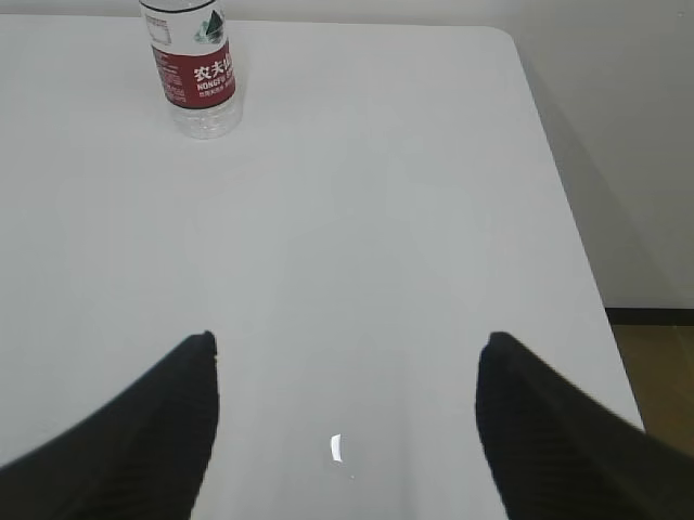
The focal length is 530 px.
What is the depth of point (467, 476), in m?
0.317
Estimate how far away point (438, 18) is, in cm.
63.5
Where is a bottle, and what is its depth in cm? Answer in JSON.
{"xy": [187, 29], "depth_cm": 40.6}
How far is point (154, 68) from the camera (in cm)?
55.2
